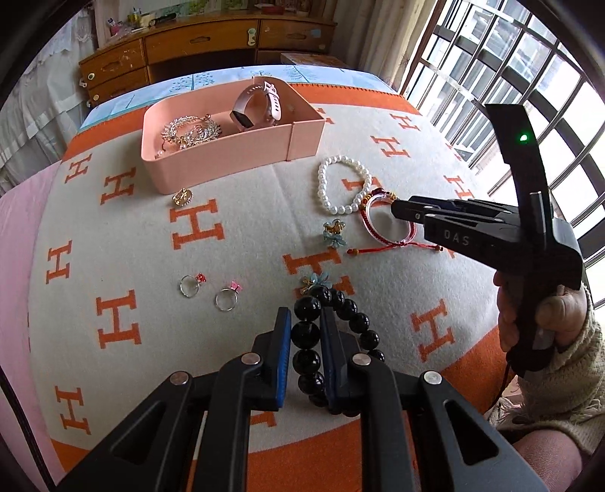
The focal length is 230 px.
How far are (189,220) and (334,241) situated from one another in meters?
0.13

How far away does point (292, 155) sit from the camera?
22.7 cm

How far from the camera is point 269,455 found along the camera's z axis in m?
0.12

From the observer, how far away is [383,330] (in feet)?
0.56

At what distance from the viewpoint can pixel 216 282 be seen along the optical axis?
0.17 meters

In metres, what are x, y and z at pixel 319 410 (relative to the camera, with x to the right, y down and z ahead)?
(0.013, 0.109, 0.139)

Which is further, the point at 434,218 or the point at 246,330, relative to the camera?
the point at 246,330

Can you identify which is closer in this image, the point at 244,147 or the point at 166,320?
the point at 166,320

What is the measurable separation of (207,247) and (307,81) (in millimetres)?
365

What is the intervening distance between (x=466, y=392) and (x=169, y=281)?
28.6 centimetres

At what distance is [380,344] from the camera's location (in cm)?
16.6

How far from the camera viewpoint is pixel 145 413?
1.79 inches

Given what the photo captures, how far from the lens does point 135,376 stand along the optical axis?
0.408 feet

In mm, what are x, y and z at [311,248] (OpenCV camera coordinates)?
(9, -7, 191)

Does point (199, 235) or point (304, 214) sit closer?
point (199, 235)

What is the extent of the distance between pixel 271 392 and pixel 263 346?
0.085 feet

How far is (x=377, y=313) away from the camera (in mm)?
176

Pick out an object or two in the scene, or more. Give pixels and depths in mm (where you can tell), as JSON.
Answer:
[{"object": "pink box", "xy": [235, 151], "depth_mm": 188}, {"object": "orange-and-cream H-pattern blanket", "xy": [151, 246], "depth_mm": 169}, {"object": "pink watch", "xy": [257, 106], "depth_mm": 268}, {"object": "black bead bracelet", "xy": [308, 334]}, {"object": "bangle", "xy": [382, 226]}, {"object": "gold brooch", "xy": [182, 197], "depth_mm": 188}]
